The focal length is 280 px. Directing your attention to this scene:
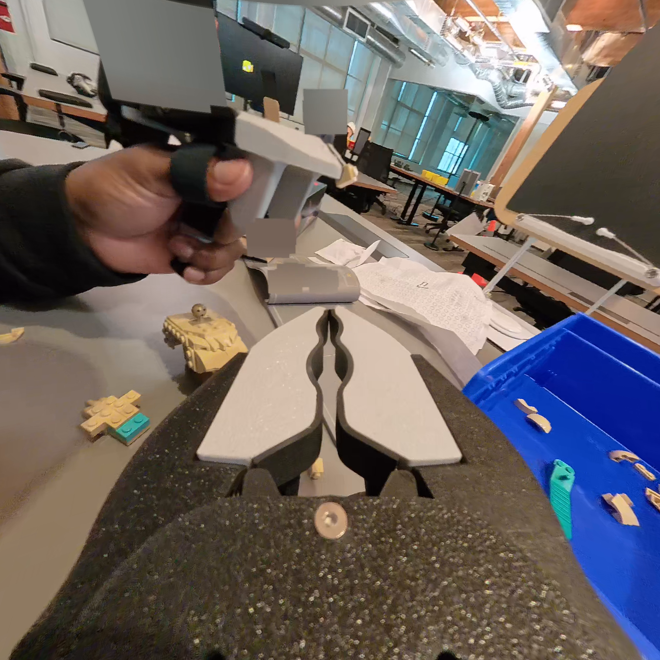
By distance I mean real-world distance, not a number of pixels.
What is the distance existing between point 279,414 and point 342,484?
5.89 inches

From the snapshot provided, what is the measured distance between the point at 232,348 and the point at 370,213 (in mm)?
5090

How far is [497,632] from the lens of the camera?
39 mm

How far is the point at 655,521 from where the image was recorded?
0.24 m

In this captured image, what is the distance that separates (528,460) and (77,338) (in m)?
0.41

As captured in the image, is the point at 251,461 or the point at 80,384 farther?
the point at 80,384

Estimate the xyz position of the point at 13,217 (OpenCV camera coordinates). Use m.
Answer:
(-0.202, -0.072, 0.177)

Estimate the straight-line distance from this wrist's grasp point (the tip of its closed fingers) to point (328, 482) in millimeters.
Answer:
125

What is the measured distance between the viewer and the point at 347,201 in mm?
2782

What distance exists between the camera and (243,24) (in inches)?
174.45

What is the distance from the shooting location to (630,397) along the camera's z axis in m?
0.31

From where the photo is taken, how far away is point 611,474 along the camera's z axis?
27.6 centimetres

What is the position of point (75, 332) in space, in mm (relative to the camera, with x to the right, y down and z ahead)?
(-210, 2, 228)

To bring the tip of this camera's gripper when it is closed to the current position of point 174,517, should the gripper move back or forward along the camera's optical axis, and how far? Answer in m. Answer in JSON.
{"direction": "back", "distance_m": 0.091}

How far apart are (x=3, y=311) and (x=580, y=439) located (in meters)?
0.56

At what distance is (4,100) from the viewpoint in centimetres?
186.3

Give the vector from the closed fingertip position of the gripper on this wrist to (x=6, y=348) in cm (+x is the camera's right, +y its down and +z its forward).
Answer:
(-23.5, 2.3, 5.7)

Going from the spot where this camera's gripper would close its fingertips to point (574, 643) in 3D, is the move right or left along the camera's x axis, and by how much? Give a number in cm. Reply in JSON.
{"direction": "right", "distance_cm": 3.4}

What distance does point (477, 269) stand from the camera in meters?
1.69

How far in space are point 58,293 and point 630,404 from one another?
1.863 ft

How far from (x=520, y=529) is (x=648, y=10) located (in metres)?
5.87

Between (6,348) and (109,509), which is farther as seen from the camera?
(6,348)

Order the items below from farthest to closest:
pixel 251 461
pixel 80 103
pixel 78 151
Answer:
1. pixel 80 103
2. pixel 78 151
3. pixel 251 461

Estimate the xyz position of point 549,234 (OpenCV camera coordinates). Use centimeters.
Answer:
(35.6, -15.5, 44.9)

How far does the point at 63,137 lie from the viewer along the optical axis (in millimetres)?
1315

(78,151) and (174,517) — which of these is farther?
(78,151)

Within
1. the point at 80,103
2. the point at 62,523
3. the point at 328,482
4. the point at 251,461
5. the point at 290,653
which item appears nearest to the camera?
the point at 290,653
